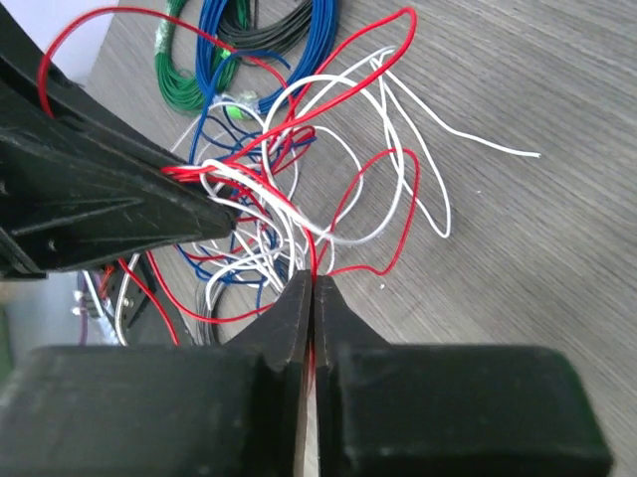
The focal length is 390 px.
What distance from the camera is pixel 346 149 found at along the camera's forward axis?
0.854 ft

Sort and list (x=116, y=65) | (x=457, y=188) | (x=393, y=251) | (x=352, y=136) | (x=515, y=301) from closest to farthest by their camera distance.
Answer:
(x=515, y=301)
(x=457, y=188)
(x=393, y=251)
(x=352, y=136)
(x=116, y=65)

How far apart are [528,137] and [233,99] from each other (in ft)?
0.727

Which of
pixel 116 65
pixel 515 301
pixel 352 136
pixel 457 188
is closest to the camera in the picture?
pixel 515 301

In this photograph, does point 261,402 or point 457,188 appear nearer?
point 261,402

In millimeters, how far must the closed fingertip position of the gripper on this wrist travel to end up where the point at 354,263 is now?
105

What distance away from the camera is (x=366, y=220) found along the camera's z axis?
0.814ft

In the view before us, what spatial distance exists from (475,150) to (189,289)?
0.266 meters

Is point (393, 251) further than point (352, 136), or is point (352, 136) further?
point (352, 136)

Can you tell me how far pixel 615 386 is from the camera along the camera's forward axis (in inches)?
6.58

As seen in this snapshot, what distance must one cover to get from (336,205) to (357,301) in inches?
2.58

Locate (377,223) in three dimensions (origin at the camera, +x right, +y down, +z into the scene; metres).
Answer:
(0.036, -0.009, 0.243)

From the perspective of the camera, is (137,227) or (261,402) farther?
(137,227)

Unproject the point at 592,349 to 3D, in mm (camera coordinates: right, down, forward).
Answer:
(122, 50, 173)

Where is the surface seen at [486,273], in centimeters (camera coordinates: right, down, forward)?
(8.7, 1.9, 20.3)

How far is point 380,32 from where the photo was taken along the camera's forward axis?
0.251 m

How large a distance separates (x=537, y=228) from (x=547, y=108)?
5.9 centimetres

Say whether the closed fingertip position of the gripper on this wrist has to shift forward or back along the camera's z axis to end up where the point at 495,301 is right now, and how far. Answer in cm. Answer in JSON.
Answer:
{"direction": "forward", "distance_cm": 5.0}

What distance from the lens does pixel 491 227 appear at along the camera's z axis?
203 millimetres

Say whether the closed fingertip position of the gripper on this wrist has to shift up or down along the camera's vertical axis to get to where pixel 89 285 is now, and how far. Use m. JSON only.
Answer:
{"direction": "down", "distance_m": 0.041}

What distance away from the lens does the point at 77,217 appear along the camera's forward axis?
5.80 inches

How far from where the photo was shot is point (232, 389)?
32 millimetres

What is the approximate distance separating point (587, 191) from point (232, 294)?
250 mm

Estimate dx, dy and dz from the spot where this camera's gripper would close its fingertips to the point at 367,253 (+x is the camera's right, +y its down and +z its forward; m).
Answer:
(0.033, -0.008, 0.096)

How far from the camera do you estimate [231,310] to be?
0.318m

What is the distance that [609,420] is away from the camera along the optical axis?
16.8 centimetres

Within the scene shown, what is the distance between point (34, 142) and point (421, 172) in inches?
7.22
